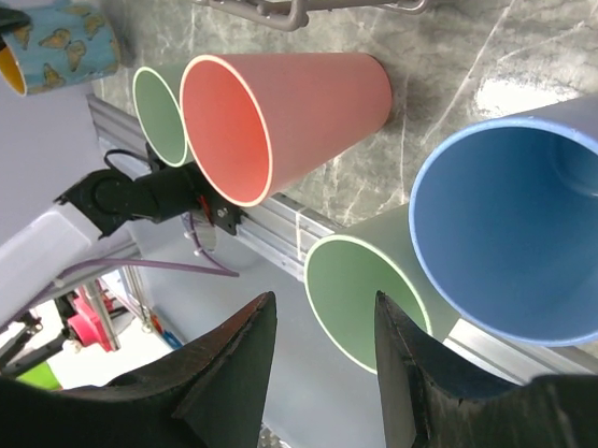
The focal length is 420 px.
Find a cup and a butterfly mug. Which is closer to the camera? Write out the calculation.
Cup: at (539, 206), depth: about 22.8 cm
Butterfly mug: at (68, 47), depth: about 47.7 cm
Comparison: 22.8 < 47.7
Closer to the camera: cup
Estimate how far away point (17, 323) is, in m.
1.237
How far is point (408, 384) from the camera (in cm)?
7.3
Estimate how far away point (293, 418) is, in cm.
69.1
